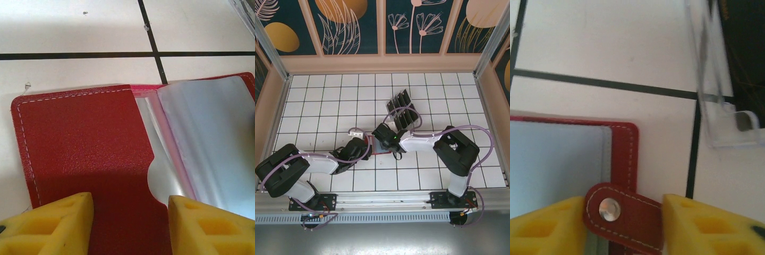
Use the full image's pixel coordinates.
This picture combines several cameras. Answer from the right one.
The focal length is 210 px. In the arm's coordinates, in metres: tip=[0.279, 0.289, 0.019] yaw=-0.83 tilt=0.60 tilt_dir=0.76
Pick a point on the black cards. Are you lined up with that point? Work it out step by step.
Black cards: pixel (757, 53)
Where the gripper would land if lowered vertically: (623, 207)
Error right in the picture ≈ 0.063 m
Error up in the picture ≈ 0.067 m
Picture right, in the arm's axes = (cos(yaw), sin(yaw)) = (cos(-0.83), sin(-0.83)) = (0.675, -0.738)
Picture up, in the arm's axes = (-sin(yaw), cos(yaw)) = (0.738, 0.675)
Move = error right × picture right + error up × picture up = 0.063 × (0.675, -0.738) + 0.067 × (0.738, 0.675) = (0.092, -0.001) m
Goal = tip + move = (0.279, 0.289) + (0.092, -0.001) = (0.371, 0.288) m
Distance to move = √(0.092² + (-0.001)²) = 0.092 m
Lined up (within 0.02 m)? 0.092 ≥ 0.02, so no
